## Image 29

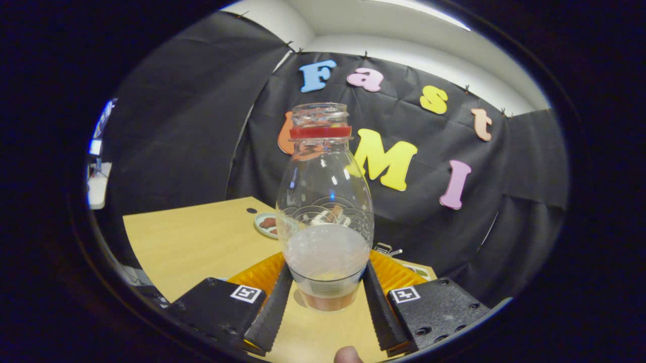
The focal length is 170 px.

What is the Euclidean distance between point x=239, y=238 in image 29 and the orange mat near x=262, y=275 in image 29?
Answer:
around 51.0 cm
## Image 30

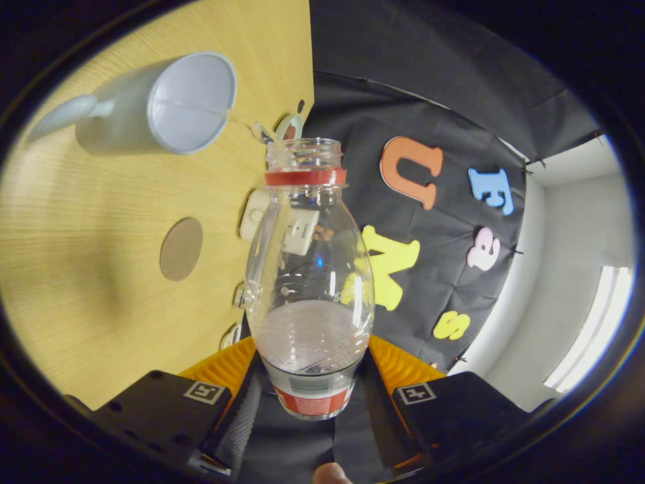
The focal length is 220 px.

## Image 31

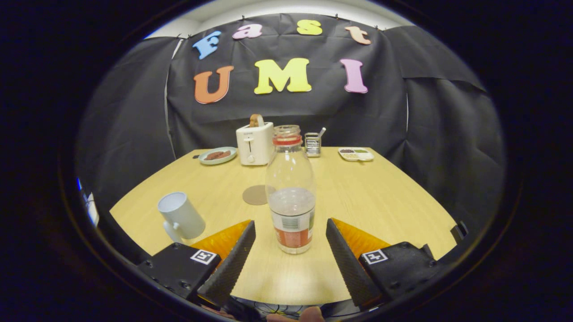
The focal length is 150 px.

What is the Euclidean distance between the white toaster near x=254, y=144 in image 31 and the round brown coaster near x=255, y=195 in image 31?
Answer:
around 23.0 cm
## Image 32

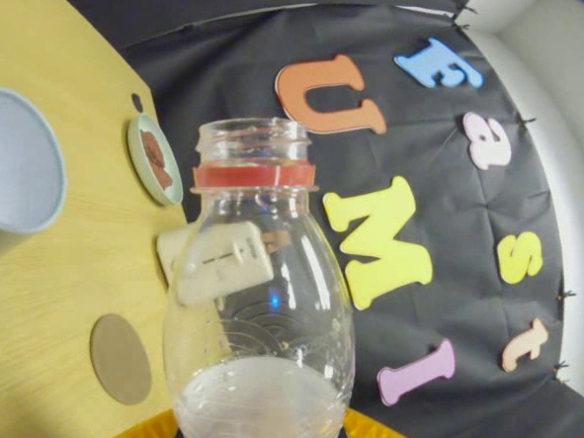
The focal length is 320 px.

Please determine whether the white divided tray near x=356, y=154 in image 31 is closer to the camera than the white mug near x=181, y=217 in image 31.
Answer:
no
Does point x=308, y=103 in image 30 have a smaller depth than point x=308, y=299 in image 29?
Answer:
no
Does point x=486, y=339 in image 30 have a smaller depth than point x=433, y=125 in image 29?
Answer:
no
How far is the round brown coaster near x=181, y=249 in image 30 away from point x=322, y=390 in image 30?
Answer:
around 33.2 cm
